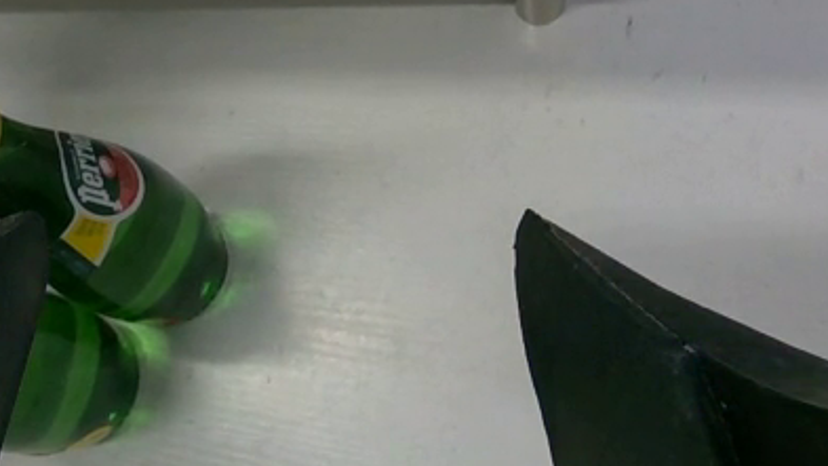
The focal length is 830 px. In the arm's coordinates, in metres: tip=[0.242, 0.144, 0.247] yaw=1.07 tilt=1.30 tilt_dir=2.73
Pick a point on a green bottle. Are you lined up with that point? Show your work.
Green bottle: pixel (142, 254)
Going straight down, the gripper lands at: (451, 388)
Gap right in the picture: about -0.109 m
Gap up in the picture: about 0.045 m
Picture right, in the arm's axes = (cos(yaw), sin(yaw)) = (cos(1.07), sin(1.07)) = (0.480, 0.877)
Picture up, in the arm's axes = (-sin(yaw), cos(yaw)) = (-0.877, 0.480)
Move = gap right * picture right + gap up * picture up = -0.109 * (0.480, 0.877) + 0.045 * (-0.877, 0.480) = (-0.092, -0.074) m
Target = tip + move = (0.242, 0.144) + (-0.092, -0.074) = (0.150, 0.070) m
Distance to move = sqrt((-0.092)^2 + (-0.074)^2) = 0.118 m
Lined up (within 0.02 m)? 0.118 >= 0.02, so no
